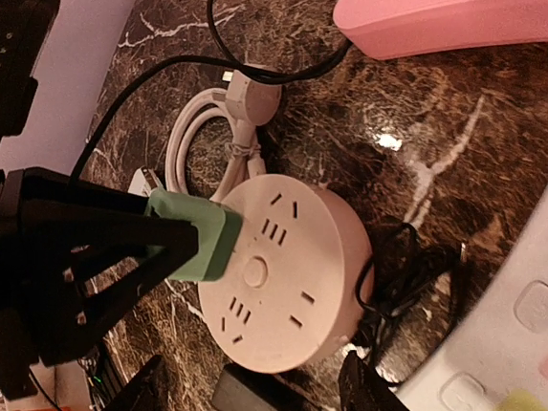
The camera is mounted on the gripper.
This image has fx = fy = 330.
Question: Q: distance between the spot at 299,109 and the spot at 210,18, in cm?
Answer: They're about 13.8 cm apart.

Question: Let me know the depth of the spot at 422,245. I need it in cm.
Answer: 14.0 cm from the camera.

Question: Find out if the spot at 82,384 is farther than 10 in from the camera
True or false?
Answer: true

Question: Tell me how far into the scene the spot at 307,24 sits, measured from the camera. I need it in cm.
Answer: It's 18.9 cm away.

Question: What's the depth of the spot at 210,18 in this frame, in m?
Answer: It's 0.248 m away.

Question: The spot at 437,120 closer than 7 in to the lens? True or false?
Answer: true

